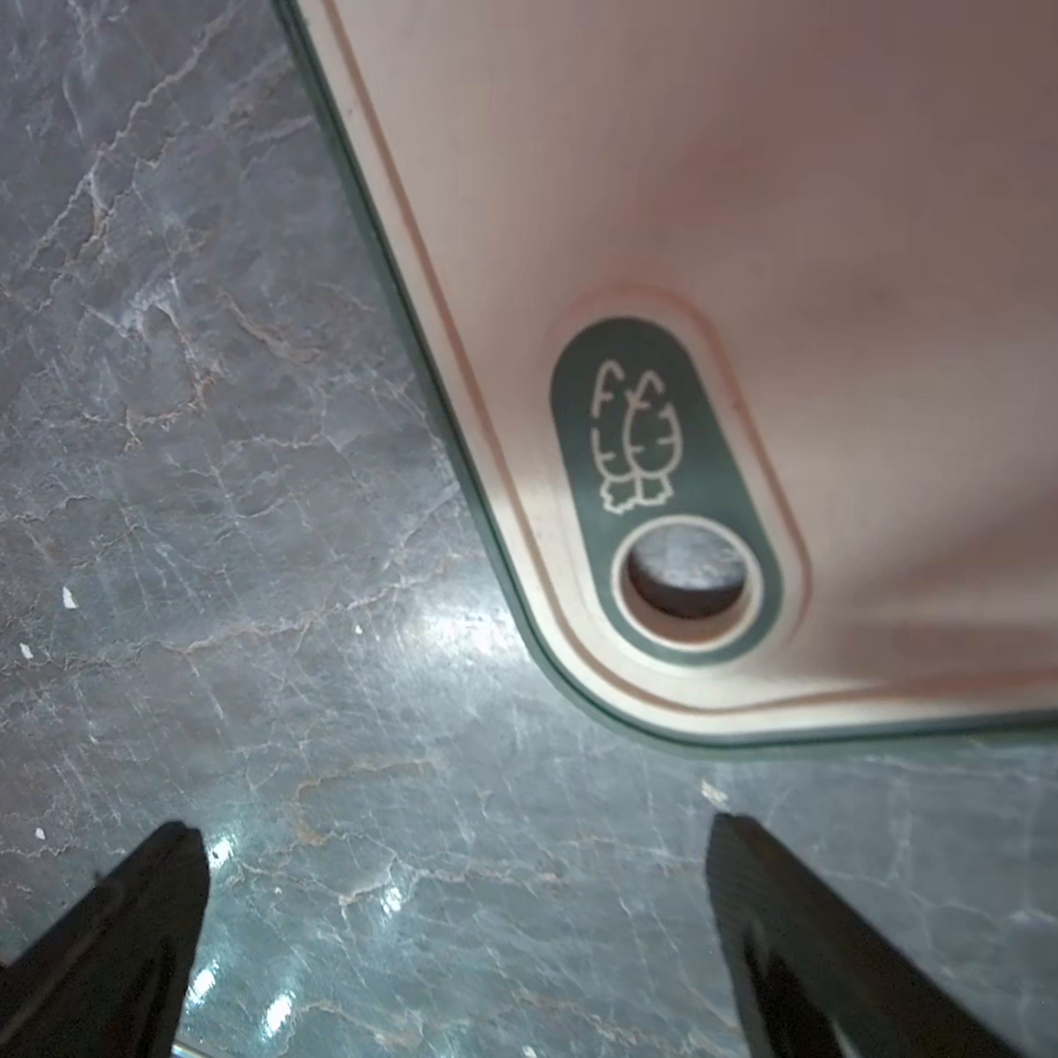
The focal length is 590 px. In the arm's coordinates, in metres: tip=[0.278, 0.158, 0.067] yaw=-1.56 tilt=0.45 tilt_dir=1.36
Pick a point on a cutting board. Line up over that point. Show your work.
Cutting board: at (849, 292)
Where the gripper would land: (547, 678)
Gap right in the image ≈ 0.043 m
Gap up in the image ≈ 0.081 m
Image right, in the arm's axes = (cos(yaw), sin(yaw)) = (cos(-1.56), sin(-1.56)) = (0.011, -1.000)
Image up, in the arm's axes = (-sin(yaw), cos(yaw)) = (1.000, 0.011)
Move = gap right × image right + gap up × image up = 0.043 × (0.011, -1.000) + 0.081 × (1.000, 0.011) = (0.081, -0.042) m
Goal = tip + move = (0.278, 0.158) + (0.081, -0.042) = (0.359, 0.116) m
Length of the move = √(0.081² + (-0.042)²) = 0.091 m
Lined up to begin with (within 0.02 m)? 0.091 ≥ 0.02, so no
